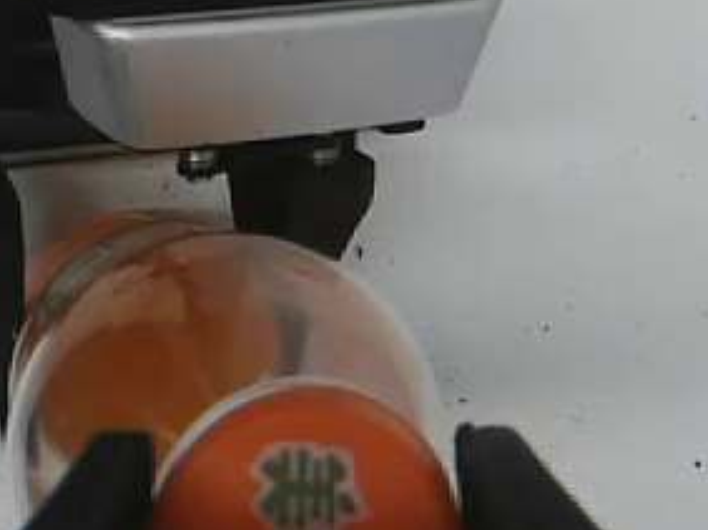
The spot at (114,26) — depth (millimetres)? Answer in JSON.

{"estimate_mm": 184}

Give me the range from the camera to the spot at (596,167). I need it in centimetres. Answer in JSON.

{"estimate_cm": 37.2}

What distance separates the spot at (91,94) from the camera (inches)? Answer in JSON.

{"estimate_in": 7.8}

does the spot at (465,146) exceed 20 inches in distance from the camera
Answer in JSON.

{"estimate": false}

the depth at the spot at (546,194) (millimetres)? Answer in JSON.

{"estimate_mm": 368}

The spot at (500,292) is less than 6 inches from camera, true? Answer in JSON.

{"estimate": false}

